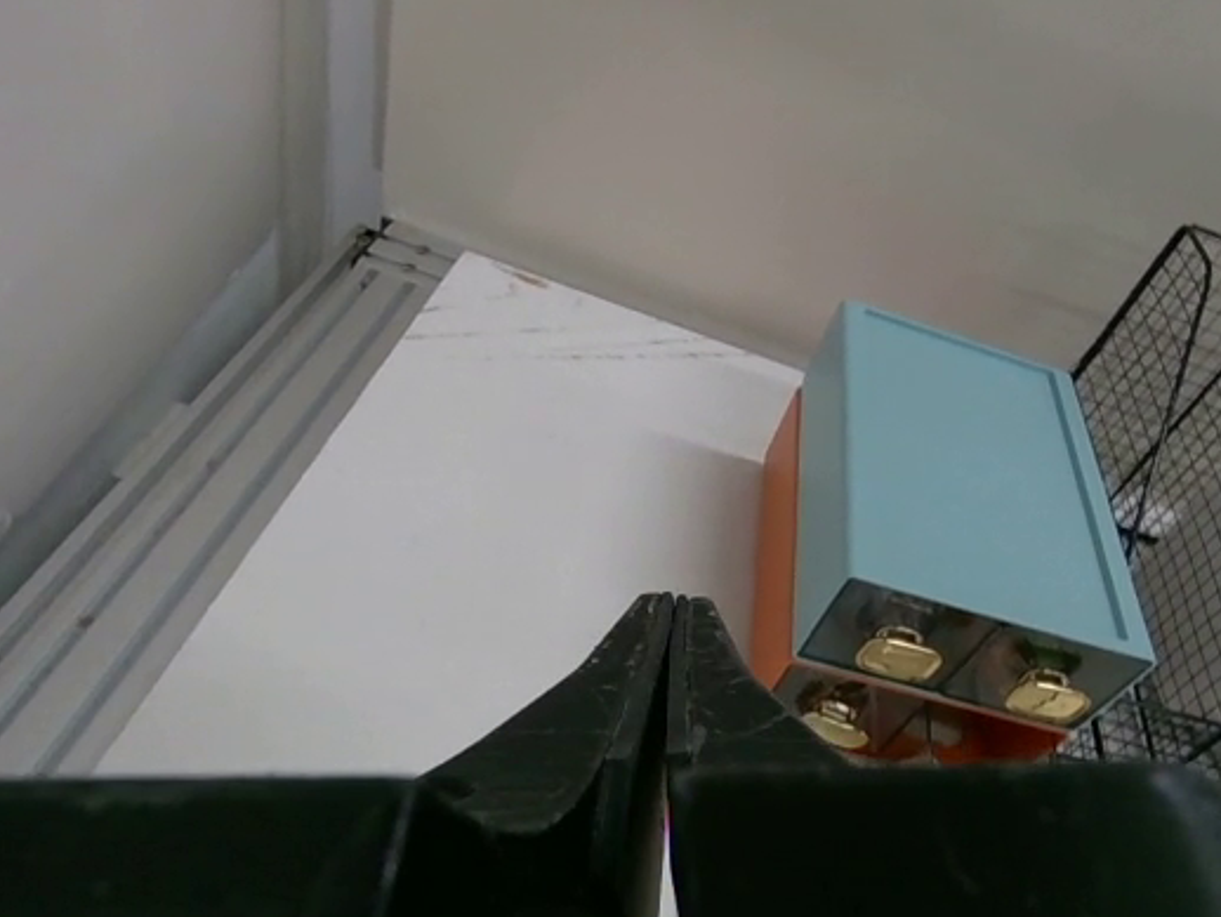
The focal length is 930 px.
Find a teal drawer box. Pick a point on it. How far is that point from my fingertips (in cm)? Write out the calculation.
Where the fingertips would meet: at (667, 613), depth ≈ 14.9 cm
Teal drawer box: at (962, 569), depth ≈ 44.6 cm
Ahead = object depth - fingertip depth = 44.6 - 14.9 = 29.7 cm
Right of the fingertips ≈ 13.1 cm
Down from the fingertips ≈ 1.1 cm
Total distance = √(ahead² + right² + down²) = √(29.7² + 13.1² + 1.1²) = 32.5 cm
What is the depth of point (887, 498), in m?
0.463
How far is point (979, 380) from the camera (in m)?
0.564
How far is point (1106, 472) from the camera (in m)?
0.768
